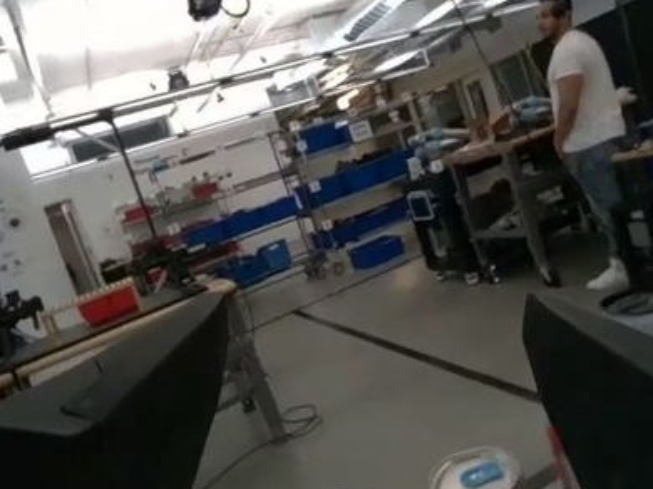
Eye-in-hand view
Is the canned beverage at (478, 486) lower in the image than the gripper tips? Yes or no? Yes.
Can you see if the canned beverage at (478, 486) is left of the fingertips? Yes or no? No.
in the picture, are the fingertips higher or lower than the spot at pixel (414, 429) Higher.
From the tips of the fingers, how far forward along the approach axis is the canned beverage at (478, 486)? About 13.4 cm.
